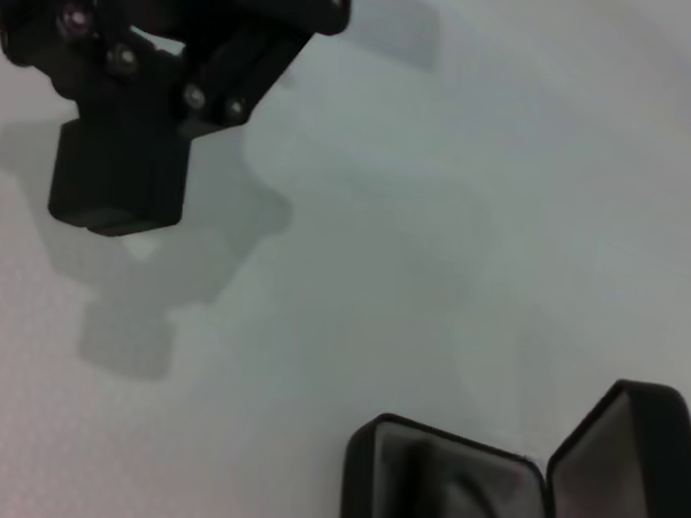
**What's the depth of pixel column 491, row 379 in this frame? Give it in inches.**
About 13.0 inches.

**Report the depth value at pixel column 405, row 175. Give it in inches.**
About 14.2 inches.

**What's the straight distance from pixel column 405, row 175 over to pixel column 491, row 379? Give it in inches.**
About 3.9 inches.

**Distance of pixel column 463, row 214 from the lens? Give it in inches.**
About 14.6 inches.

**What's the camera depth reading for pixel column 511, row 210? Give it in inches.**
About 15.5 inches.

